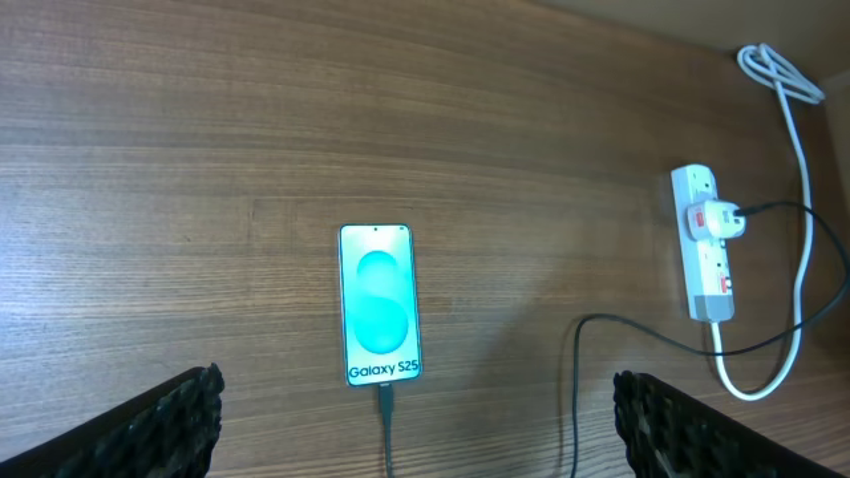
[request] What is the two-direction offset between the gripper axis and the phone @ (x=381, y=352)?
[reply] 3.9 centimeters to the left; 19.0 centimeters down.
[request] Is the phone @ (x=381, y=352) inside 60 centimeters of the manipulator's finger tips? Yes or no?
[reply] Yes.
